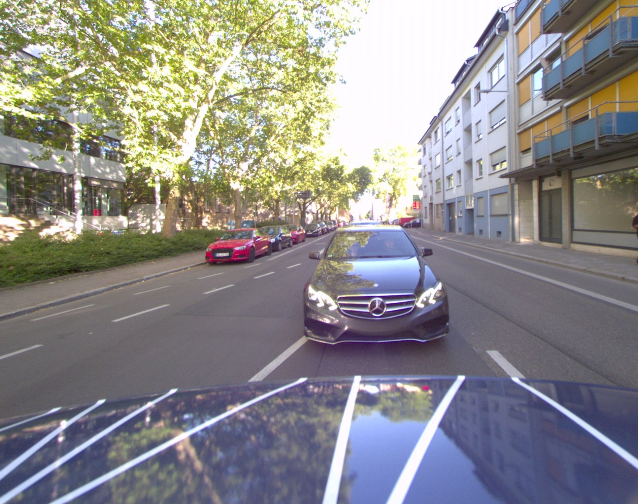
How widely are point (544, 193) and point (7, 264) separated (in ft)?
64.4

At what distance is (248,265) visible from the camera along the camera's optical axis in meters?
13.0

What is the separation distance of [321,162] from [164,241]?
20.9 metres

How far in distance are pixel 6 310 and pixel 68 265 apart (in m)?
3.11

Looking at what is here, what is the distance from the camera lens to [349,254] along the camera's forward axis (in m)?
5.66

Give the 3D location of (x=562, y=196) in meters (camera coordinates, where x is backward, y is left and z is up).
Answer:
(-11.83, -10.61, 2.36)

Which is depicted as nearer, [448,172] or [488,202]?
[488,202]

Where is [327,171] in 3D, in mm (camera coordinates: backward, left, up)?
(-32551, -1187, 8740)

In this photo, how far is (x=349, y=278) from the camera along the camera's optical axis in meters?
4.22

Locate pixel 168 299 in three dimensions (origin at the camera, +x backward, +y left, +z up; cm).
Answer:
(-794, 346, -107)

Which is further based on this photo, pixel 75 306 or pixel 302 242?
pixel 302 242

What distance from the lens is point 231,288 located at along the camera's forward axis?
28.7 feet

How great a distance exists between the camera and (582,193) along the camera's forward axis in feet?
36.7

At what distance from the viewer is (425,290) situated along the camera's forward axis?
3.63 metres

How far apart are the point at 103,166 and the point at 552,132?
31802 mm

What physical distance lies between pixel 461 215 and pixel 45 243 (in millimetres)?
26152

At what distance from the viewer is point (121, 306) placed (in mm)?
7638

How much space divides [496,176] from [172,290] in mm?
18536

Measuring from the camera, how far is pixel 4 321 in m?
6.76

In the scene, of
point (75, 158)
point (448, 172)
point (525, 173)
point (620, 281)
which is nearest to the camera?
point (620, 281)

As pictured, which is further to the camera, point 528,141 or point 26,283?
point 528,141

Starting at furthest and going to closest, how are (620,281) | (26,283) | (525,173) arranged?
(525,173) > (26,283) > (620,281)

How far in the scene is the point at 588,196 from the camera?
1116 cm
